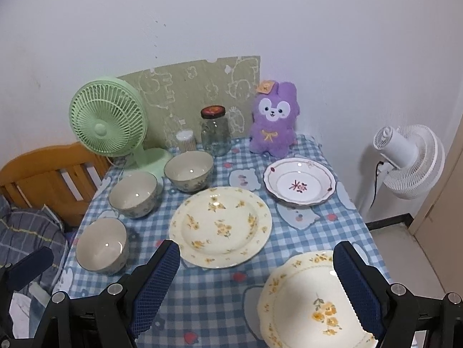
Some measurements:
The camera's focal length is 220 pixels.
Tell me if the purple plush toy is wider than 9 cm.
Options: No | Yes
Yes
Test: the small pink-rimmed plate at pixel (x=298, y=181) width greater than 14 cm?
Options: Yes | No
Yes
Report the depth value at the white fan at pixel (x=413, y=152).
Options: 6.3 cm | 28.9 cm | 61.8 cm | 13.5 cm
61.8 cm
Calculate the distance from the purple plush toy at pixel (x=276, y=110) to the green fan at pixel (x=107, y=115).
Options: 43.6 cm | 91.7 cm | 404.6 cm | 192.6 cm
43.6 cm
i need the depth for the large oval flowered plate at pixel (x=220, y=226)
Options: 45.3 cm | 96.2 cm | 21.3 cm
45.3 cm
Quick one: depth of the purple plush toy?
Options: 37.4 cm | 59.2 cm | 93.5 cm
59.2 cm
